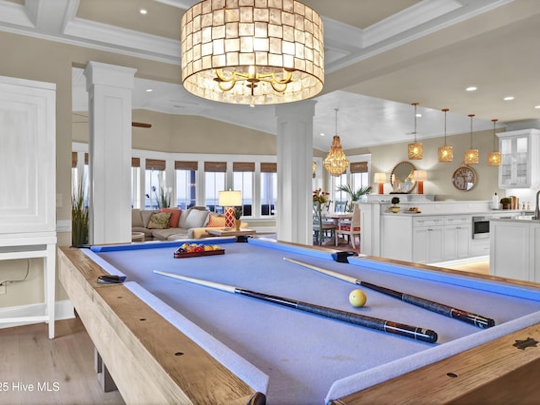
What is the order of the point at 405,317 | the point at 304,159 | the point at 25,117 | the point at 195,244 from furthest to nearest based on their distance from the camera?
1. the point at 304,159
2. the point at 25,117
3. the point at 195,244
4. the point at 405,317

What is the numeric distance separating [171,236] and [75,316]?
143 inches

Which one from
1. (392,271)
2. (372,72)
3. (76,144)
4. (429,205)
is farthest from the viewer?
(76,144)

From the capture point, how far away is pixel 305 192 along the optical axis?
538 centimetres

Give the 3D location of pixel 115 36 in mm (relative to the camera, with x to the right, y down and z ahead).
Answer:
(-1491, -1603, 3848)

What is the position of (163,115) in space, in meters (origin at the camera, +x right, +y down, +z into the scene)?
(-2.60, -2.12, 9.68)

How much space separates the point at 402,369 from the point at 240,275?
48.0 inches

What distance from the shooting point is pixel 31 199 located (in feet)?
10.8

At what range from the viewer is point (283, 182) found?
17.6ft

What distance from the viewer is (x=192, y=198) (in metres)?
10.2

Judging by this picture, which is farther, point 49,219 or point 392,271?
point 49,219

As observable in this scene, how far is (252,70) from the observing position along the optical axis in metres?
2.16

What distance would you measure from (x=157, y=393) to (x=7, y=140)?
3.21 metres

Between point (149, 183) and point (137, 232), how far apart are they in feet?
7.21

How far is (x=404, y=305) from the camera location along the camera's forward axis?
1.35 meters

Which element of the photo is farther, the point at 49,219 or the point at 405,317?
the point at 49,219

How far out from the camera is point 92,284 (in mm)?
1556

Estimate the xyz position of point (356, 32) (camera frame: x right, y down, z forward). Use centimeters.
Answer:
(84, -166, 385)

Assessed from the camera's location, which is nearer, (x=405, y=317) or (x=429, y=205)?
(x=405, y=317)

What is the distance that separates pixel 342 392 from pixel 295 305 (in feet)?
2.04

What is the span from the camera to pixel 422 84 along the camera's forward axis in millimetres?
5075

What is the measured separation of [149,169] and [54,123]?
6.31 meters

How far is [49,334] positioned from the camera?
3206 millimetres
